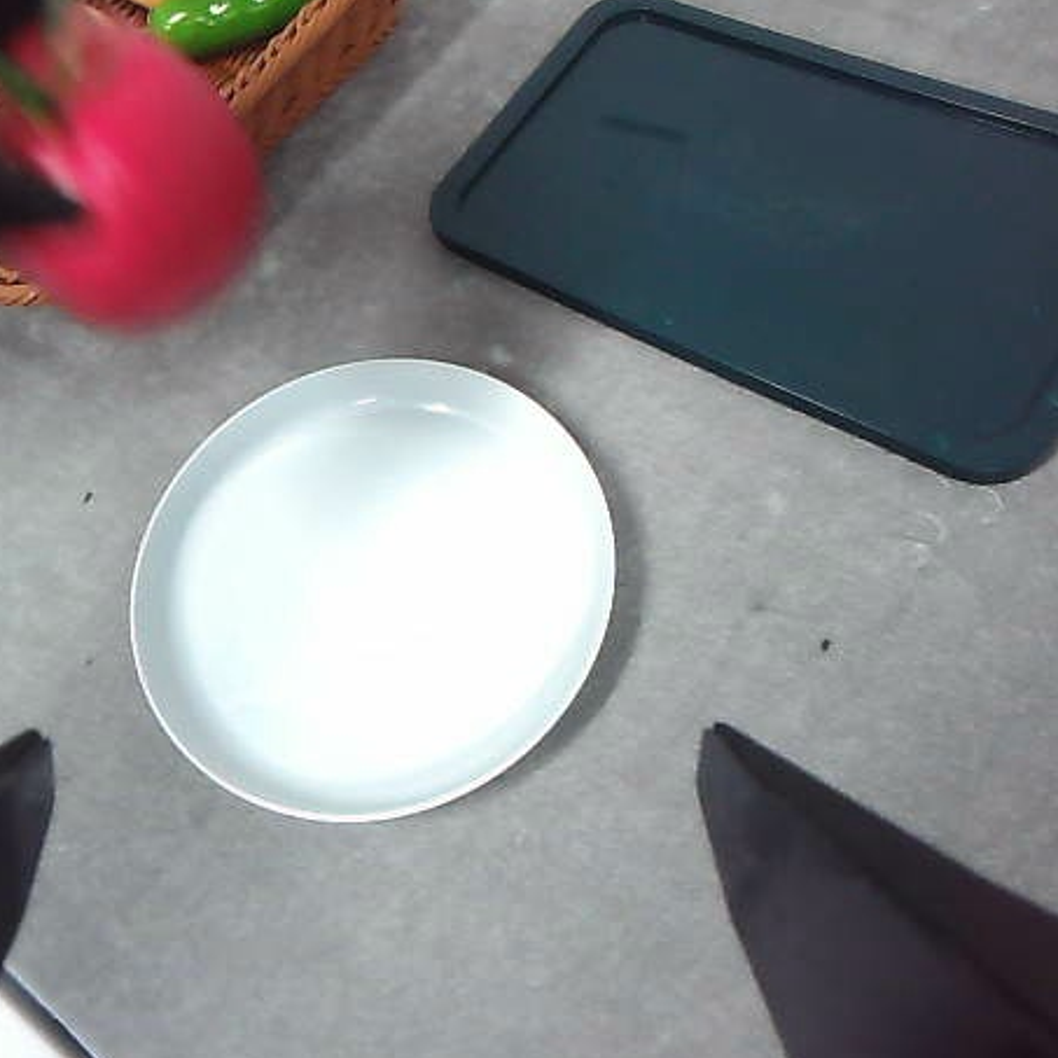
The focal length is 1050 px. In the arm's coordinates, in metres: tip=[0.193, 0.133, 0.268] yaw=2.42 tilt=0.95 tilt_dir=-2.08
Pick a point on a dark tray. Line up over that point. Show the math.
Dark tray: pixel (858, 237)
Spot straight below the gripper: (593, 1005)
Offset right in the picture ≈ 0.132 m
Offset up in the picture ≈ 0.275 m
Picture right, in the arm's axes = (cos(yaw), sin(yaw)) = (cos(2.42), sin(2.42)) = (-0.751, 0.661)
Picture up, in the arm's axes = (-sin(yaw), cos(yaw)) = (-0.661, -0.751)
Move = offset right · picture right + offset up · picture up = 0.132 · (-0.751, 0.661) + 0.275 · (-0.661, -0.751) = (-0.281, -0.119) m
New position = tip + move = (0.193, 0.133) + (-0.281, -0.119) = (-0.088, 0.014) m
Distance to move = √((-0.281)² + (-0.119)²) = 0.305 m
Lined up before moving (within 0.02 m)? 0.305 ≥ 0.02, so no
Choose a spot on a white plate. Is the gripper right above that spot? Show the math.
White plate: pixel (374, 571)
Spot straight below the gripper: (593, 1005)
Offset right in the picture ≈ -0.067 m
Offset up in the picture ≈ 0.152 m
Picture right, in the arm's axes = (cos(yaw), sin(yaw)) = (cos(2.42), sin(2.42)) = (-0.751, 0.661)
Picture up, in the arm's axes = (-sin(yaw), cos(yaw)) = (-0.661, -0.751)
Move = offset right · picture right + offset up · picture up = -0.067 · (-0.751, 0.661) + 0.152 · (-0.661, -0.751) = (-0.050, -0.158) m
New position = tip + move = (0.193, 0.133) + (-0.050, -0.158) = (0.143, -0.025) m
Distance to move = √((-0.050)² + (-0.158)²) = 0.166 m
Lined up (within 0.02 m)? 0.166 ≥ 0.02, so no
